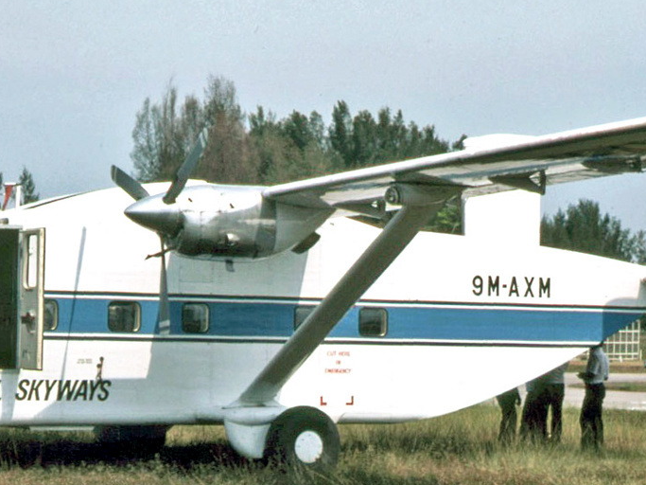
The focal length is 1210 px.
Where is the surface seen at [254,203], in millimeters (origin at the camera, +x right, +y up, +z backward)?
(-754, 433, -13376)

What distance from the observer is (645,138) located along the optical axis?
10387 millimetres

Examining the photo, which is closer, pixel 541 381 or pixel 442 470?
pixel 442 470

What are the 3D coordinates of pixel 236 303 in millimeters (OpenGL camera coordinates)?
(-1033, -732, -14460)

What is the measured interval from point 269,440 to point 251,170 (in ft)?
103

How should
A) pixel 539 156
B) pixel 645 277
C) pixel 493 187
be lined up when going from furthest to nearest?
1. pixel 645 277
2. pixel 493 187
3. pixel 539 156

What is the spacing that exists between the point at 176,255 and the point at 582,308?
18.5 feet

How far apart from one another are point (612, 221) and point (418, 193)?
59.8 meters

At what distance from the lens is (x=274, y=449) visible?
13.7 meters

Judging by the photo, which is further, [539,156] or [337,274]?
[337,274]

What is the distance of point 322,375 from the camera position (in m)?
14.8

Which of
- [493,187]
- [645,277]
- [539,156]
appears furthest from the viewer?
[645,277]

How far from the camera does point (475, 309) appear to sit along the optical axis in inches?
616

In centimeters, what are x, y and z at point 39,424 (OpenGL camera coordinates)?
(-318, -204, -1339)

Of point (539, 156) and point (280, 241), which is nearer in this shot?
point (539, 156)

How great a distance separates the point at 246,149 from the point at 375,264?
33.2m

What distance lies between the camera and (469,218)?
16633 millimetres

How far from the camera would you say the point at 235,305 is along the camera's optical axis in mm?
14443

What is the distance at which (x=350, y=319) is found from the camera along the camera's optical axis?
15017 mm

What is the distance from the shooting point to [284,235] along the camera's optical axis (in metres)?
13.7

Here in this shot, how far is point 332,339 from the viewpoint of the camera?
14.9 meters

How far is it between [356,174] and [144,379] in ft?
11.7

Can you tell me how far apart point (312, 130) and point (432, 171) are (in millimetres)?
46461
